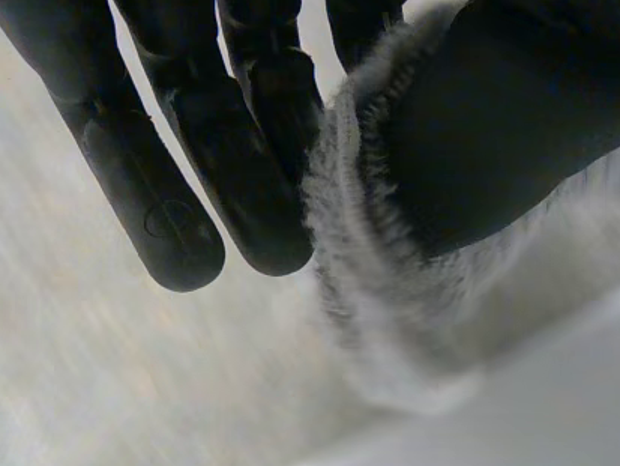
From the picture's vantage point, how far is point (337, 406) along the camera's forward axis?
0.58m

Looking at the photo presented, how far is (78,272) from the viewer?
528 millimetres

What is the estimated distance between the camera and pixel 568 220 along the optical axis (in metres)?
0.65

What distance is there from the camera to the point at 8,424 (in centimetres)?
51.4

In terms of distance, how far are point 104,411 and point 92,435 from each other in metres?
0.02

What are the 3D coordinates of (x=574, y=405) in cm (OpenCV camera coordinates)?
(22.8, 14.8, 48.5)

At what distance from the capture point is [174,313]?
54.6cm

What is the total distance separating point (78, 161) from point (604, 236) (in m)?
0.56

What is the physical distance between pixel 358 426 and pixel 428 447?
0.293 ft

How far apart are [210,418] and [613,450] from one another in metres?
0.35

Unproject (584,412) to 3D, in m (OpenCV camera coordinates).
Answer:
(0.230, 0.150, 0.469)

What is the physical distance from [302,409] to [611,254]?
396 mm

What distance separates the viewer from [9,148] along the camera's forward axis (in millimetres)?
515

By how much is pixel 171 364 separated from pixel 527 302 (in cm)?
38.1

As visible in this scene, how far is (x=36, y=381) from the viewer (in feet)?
1.70

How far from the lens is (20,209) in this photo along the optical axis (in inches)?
20.37

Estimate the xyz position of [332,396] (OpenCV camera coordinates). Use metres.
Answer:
(0.023, 0.164, 0.581)

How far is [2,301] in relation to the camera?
0.51 m
